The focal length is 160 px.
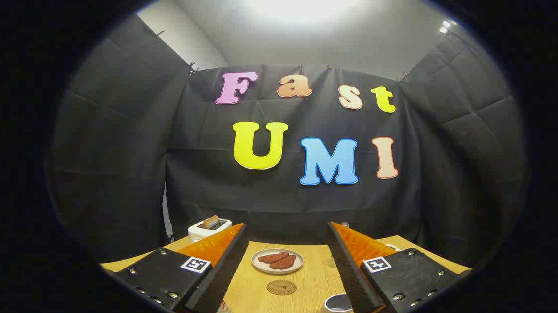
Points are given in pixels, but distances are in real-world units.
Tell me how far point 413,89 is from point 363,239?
145.3 cm

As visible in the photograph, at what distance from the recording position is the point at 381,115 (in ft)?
3.043

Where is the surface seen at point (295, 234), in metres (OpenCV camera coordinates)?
(0.082, 0.478, 0.769)

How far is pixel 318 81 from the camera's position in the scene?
1.013m

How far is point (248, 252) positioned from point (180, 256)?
26.16 inches

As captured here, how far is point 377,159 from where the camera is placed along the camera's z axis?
0.854m

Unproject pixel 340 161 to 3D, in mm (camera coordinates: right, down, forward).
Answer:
(340, 33, 860)

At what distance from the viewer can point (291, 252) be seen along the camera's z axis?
567 mm

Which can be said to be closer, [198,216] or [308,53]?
[198,216]

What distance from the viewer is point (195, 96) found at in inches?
38.05

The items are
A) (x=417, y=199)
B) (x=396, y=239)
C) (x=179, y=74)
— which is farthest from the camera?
(x=179, y=74)

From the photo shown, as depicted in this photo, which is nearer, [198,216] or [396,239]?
[396,239]

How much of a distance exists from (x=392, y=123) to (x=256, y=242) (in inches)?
48.30

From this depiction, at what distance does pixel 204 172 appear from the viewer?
2.798ft

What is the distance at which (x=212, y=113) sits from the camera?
3.079ft

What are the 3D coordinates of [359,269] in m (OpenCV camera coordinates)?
(0.045, 0.076, 0.063)

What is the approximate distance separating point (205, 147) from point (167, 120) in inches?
14.55

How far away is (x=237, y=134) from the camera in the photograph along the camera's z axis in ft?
2.954

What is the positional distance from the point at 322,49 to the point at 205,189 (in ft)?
7.658

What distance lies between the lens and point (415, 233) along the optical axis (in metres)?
0.690

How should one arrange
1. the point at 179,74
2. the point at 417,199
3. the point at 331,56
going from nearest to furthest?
the point at 417,199 < the point at 179,74 < the point at 331,56

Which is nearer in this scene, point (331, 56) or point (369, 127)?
point (369, 127)

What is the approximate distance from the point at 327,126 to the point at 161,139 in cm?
102.8
